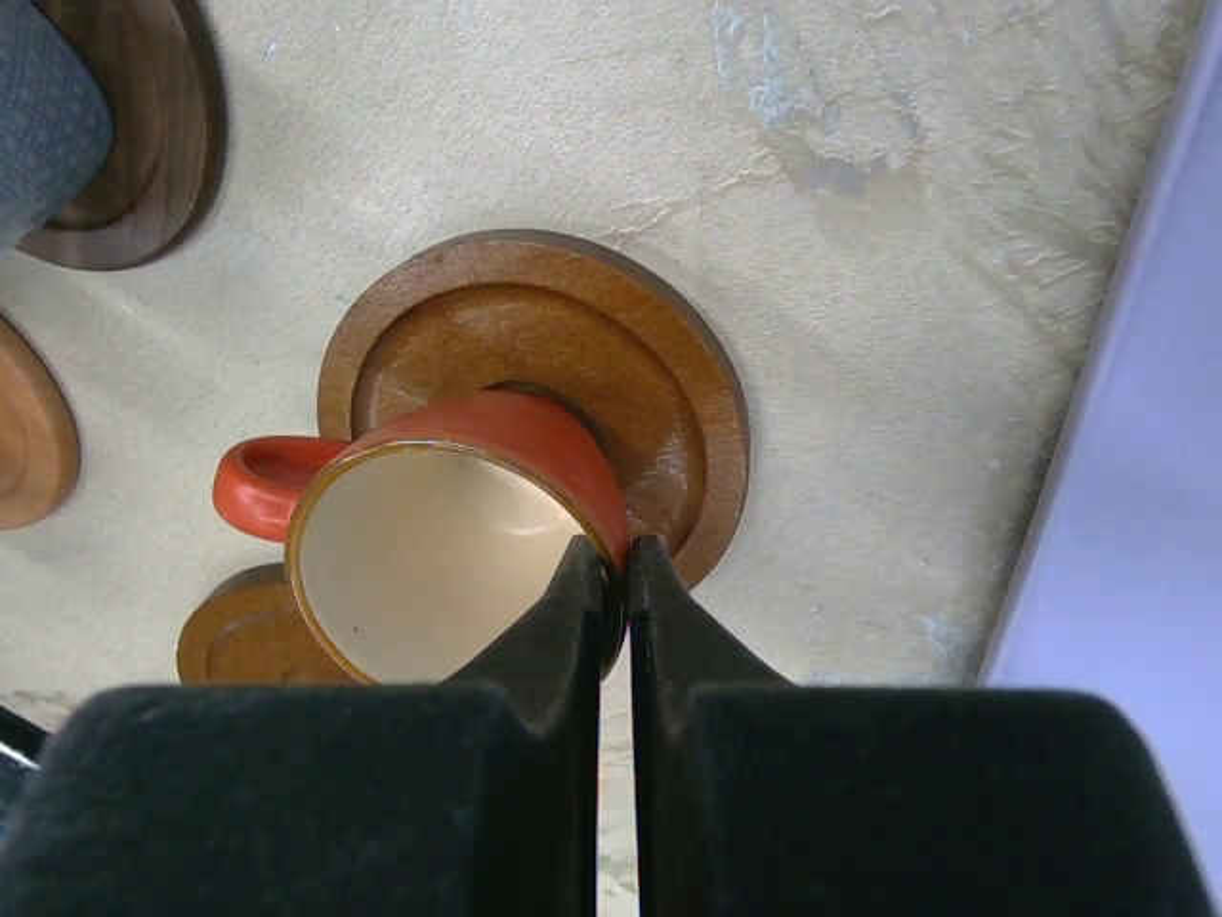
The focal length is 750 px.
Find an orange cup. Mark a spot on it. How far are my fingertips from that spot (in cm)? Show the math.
Where the fingertips would meet: at (618, 548), depth ≈ 15.0 cm
Orange cup: at (426, 530), depth ≈ 16.7 cm
Ahead = object depth − fingertip depth = 16.7 − 15.0 = 1.7 cm
Right of the fingertips ≈ -4.3 cm
Down from the fingertips ≈ -0.2 cm
Straight-line distance = √(ahead² + right² + down²) = √(1.7² + (-4.3)² + (-0.2)²) = 4.6 cm
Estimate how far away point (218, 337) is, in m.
0.196
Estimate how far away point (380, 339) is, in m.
0.177
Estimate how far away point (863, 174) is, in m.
0.151
